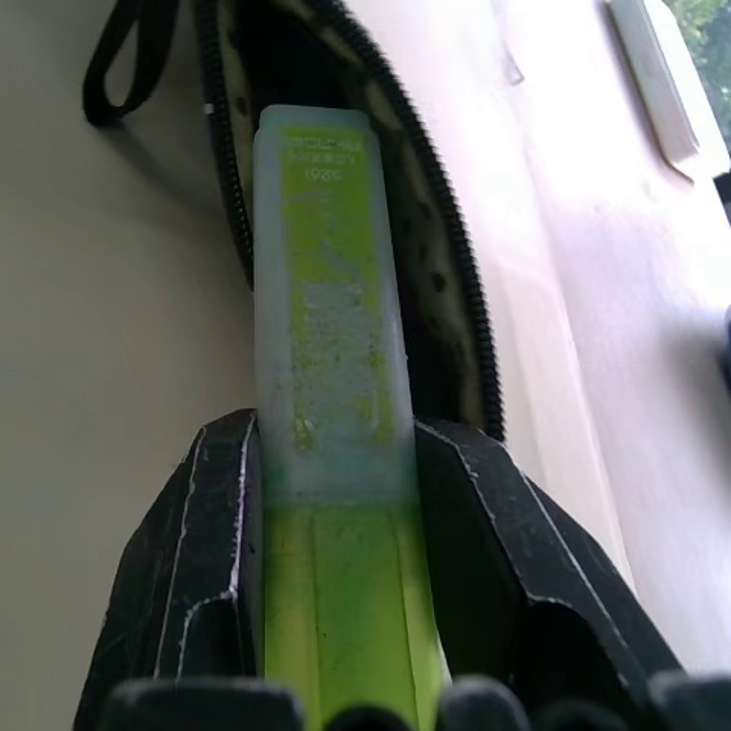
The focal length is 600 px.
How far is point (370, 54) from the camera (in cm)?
11.1
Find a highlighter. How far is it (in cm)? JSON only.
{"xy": [325, 305], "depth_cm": 9.9}
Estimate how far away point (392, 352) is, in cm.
9.6
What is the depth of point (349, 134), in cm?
11.5
